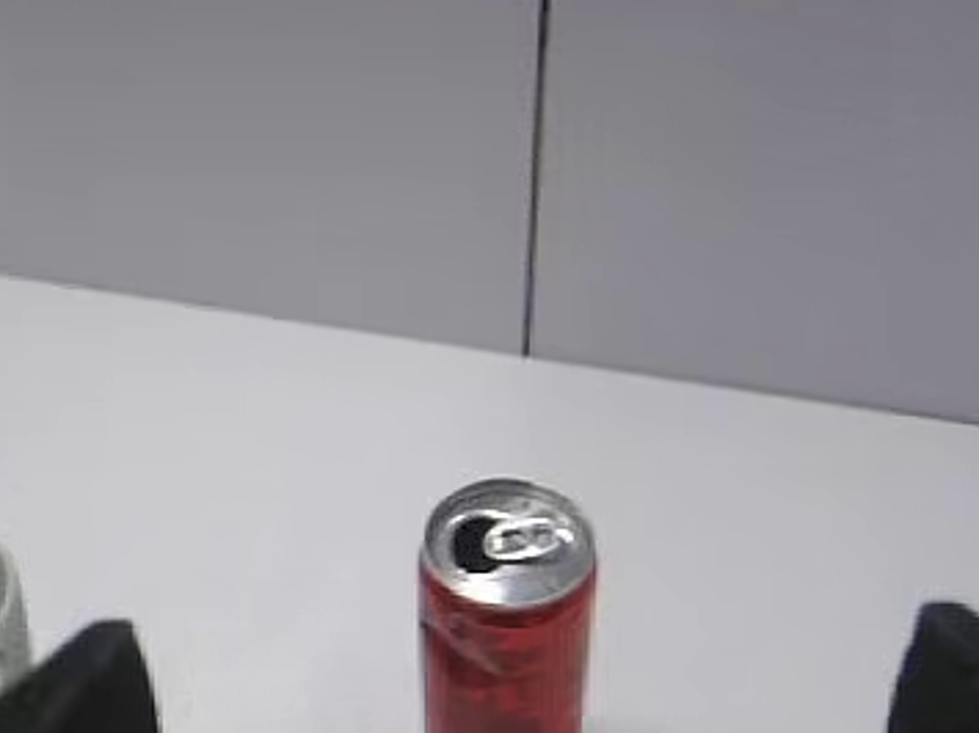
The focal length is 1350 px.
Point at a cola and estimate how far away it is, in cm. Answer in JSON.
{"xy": [506, 706], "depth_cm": 41.6}
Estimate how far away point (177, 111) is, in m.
0.633
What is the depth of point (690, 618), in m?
0.560
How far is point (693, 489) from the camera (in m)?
0.617
